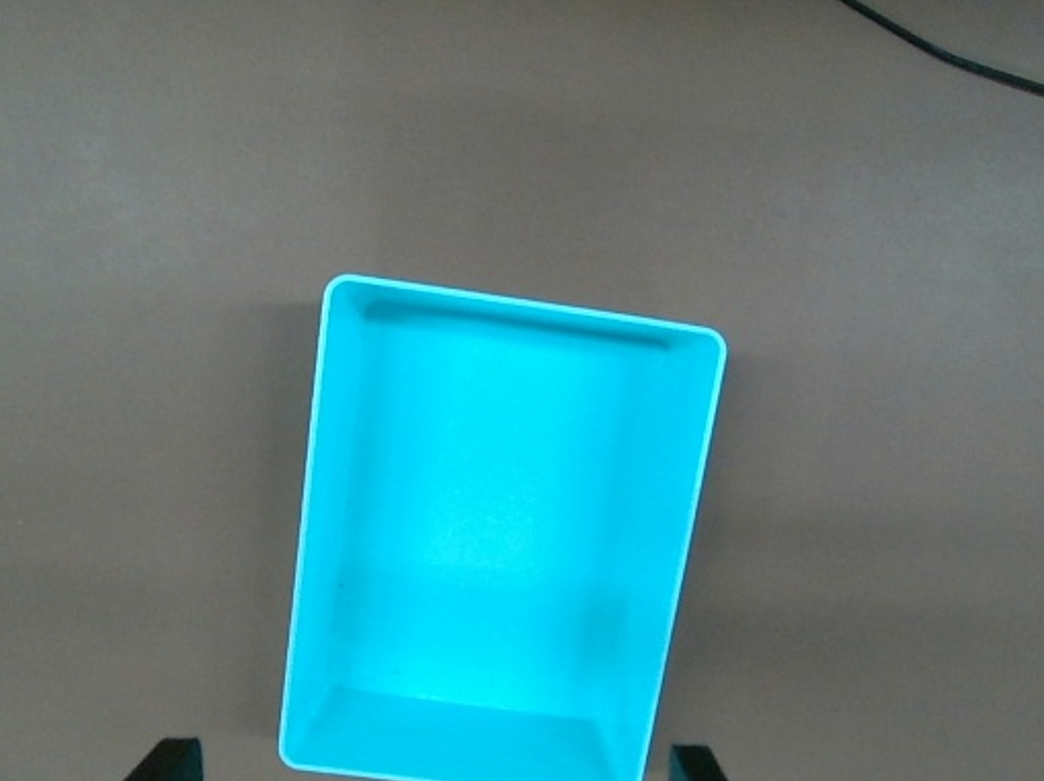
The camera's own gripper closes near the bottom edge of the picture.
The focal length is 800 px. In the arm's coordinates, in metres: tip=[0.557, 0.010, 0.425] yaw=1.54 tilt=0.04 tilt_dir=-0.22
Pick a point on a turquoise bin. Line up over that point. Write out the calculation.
Turquoise bin: pixel (511, 447)
Going straight down, the gripper lands at: (479, 463)
Offset right in the image ≈ 0.024 m
Offset up in the image ≈ 0.012 m
Image right, in the arm's axes = (cos(yaw), sin(yaw)) = (cos(1.54), sin(1.54)) = (0.031, 1.000)
Image up, in the arm's axes = (-sin(yaw), cos(yaw)) = (-1.000, 0.031)
Move = offset right × image right + offset up × image up = 0.024 × (0.031, 1.000) + 0.012 × (-1.000, 0.031) = (-0.011, 0.024) m
New position = tip + move = (0.557, 0.010) + (-0.011, 0.024) = (0.546, 0.034) m
Distance to move = √((-0.011)² + 0.024²) = 0.026 m
Lined up before moving (within 0.02 m)? 0.026 ≥ 0.02, so no
